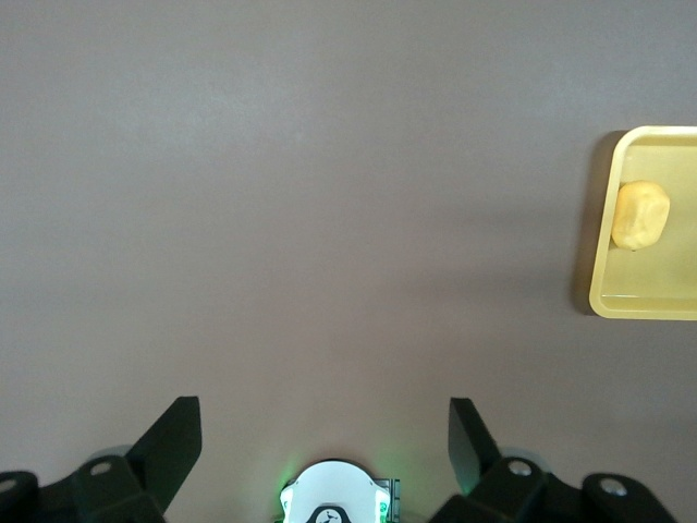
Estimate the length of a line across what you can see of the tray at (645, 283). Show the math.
Real span ~ 26.4 cm
Edges: (643, 126), (643, 318)
Span in the image = 318 - 126 = 192 px
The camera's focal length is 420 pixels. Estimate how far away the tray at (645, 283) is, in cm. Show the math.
Depth = focal length * real span / span in the image = 420 * 26.4 / 192 = 57.8 cm
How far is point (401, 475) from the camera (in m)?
0.710
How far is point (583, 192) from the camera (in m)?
0.580
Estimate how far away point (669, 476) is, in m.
0.680
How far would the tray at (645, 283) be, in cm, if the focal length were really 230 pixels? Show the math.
Depth = focal length * real span / span in the image = 230 * 26.4 / 192 = 31.6 cm
